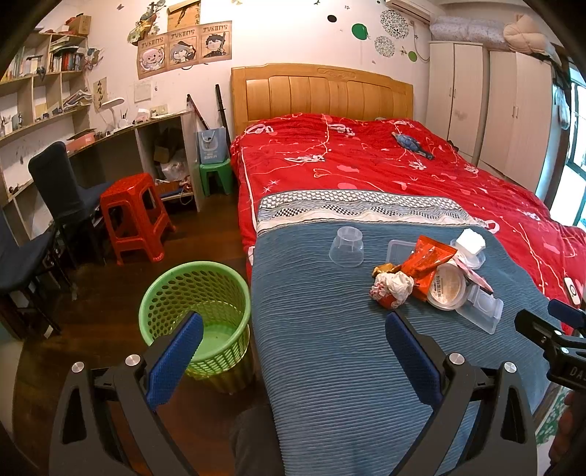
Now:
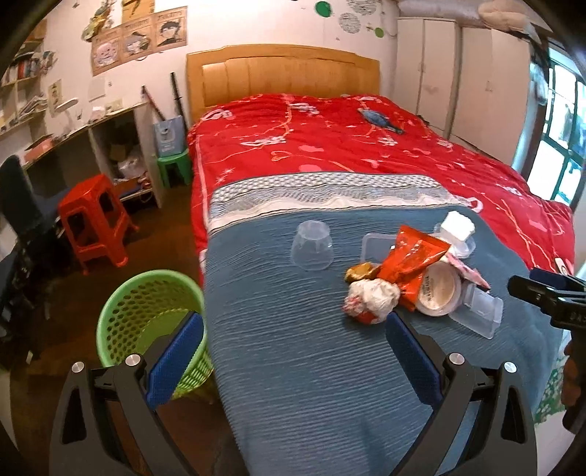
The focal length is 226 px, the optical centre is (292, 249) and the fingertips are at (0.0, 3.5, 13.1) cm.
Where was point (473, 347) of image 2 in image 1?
[476, 341]
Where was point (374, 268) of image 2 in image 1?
[396, 266]
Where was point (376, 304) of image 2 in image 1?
[395, 288]
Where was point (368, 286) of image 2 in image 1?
[390, 275]
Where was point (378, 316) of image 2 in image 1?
[396, 298]
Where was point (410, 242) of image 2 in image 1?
[426, 248]
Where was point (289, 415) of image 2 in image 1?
[321, 370]
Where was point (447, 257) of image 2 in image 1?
[454, 260]
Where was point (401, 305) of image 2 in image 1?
[414, 297]
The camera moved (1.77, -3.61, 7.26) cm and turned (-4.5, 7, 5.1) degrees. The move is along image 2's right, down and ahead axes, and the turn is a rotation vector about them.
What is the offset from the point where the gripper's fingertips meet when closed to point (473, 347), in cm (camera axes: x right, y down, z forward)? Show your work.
Same point in image 1: (476, 341)
Lens distortion: too large to triangulate
Estimated depth ~ 20.0 cm
Right of the camera ~ 23.5 cm
Down from the camera ~ 12.8 cm
Offset = (right, down, depth) - fingertips = (23.5, 12.8, 20.0) - (0.0, 3.5, 13.1) = (23.5, 9.3, 6.9) cm
Between the fingers? no
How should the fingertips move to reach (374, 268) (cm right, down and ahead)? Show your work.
Same point in image 1: (396, 266)
Lens distortion: small
With the camera's turn undone = (396, 266) rotated by (4.5, -7, -5.1) degrees = (364, 240)
Shift in y = 240 - 268 = -28 px
Pixels from centre = 240 - 249 = -9 px
Depth = (focal length * move down - pixels from centre * move ahead) / shift = (226 * (-3.61) - (-9) * 7.26) / (-28) = (-815.86 - (-65.34)) / (-28) = -750.52 / (-28) = 26.8 cm
Right of the camera ~ 10.2 cm
Down from the camera ~ 2.4 cm
Offset = (right, down, depth) - fingertips = (10.2, 2.4, 26.8) - (0.0, 3.5, 13.1) = (10.2, -1.1, 13.7) cm
Between the fingers? no
